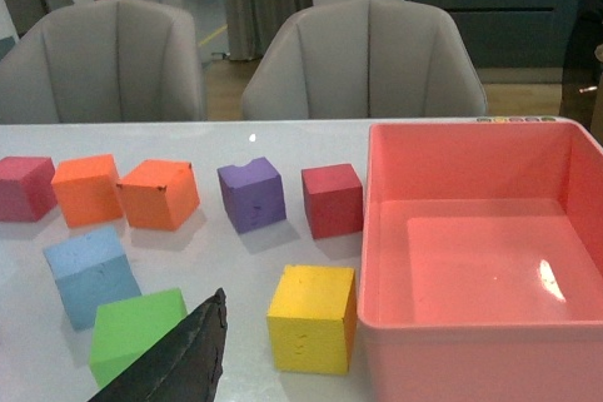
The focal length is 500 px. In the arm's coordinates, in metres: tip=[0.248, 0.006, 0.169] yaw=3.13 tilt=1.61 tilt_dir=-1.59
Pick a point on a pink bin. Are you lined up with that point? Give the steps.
Pink bin: pixel (497, 365)
Spot straight below the gripper: below the image
Gap right in the image: about 0.069 m
Gap up in the image: about 0.160 m
Image right, in the arm's axes = (cos(yaw), sin(yaw)) = (cos(3.13), sin(3.13)) = (-1.000, 0.012)
Image up, in the arm's axes = (-sin(yaw), cos(yaw)) = (-0.012, -1.000)
Move = gap right * image right + gap up * image up = 0.069 * (-1.000, 0.012) + 0.160 * (-0.012, -1.000) = (-0.071, -0.159) m
New position = tip + move = (0.248, 0.006) + (-0.071, -0.159) = (0.177, -0.153) m
Distance to move = sqrt((-0.071)^2 + (-0.159)^2) = 0.174 m
Lined up (within 0.02 m)? 0.174 >= 0.02, so no
